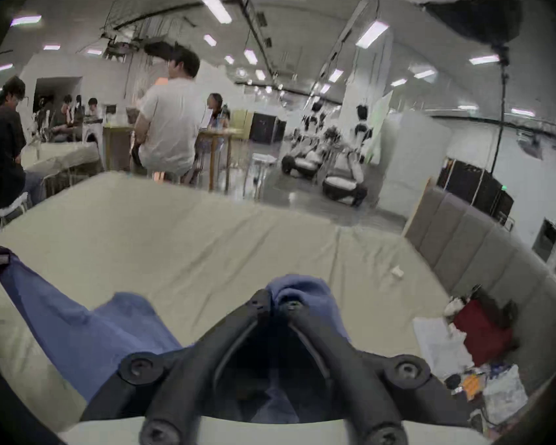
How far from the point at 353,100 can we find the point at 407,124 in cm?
319.1

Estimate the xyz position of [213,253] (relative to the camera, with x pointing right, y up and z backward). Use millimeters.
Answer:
(-200, -97, -551)

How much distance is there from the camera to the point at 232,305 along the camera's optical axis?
0.409 meters

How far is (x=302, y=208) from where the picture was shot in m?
2.305

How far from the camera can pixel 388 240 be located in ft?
2.898

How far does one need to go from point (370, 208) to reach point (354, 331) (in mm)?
2885

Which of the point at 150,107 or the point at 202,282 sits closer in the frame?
the point at 202,282

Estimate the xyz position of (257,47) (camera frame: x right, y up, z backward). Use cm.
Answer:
(-74.6, 638.9, -479.8)

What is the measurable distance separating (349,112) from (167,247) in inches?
231.28

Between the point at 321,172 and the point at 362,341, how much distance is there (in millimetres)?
3679

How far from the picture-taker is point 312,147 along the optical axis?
3440mm

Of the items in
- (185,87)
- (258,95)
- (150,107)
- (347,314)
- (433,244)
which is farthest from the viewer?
(258,95)

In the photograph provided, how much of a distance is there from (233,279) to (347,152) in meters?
2.734

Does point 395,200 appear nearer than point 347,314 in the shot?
No

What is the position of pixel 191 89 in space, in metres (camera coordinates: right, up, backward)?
(-0.642, 0.968, -1.048)

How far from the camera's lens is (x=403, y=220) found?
108.34 inches

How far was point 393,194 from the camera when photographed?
2.651 m

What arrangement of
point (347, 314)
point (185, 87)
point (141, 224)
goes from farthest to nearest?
point (185, 87), point (141, 224), point (347, 314)

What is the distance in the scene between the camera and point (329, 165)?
12.110 ft

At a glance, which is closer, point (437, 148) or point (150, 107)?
point (150, 107)

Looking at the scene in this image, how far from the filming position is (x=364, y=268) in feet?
2.079

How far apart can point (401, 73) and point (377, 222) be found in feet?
21.333

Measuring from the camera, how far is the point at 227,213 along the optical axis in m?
0.787
